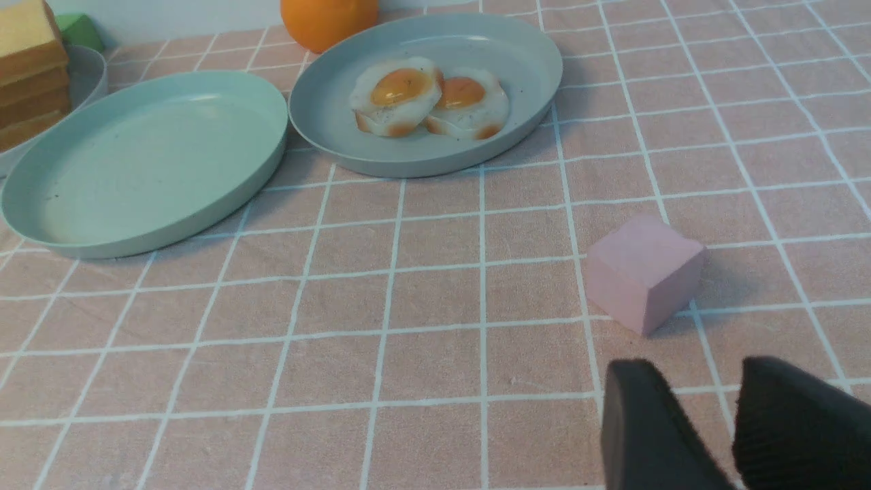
Q1. narrower than 100 mm, the pink cube @ (x=645, y=260)? Reply YES or NO.
A1. YES.

Q2. How far into the scene is the orange yolk @ (x=406, y=82), counting from the camera (millimeters)?
A2. 423 mm.

Q3. Which is the far one, the pink cube @ (x=645, y=260) or the pale plate @ (x=494, y=43)?
A3. The pale plate.

Q4. For this image, determine the depth of the mint-green plate @ (x=155, y=160). In millimeters, please.
A4. 428 mm.

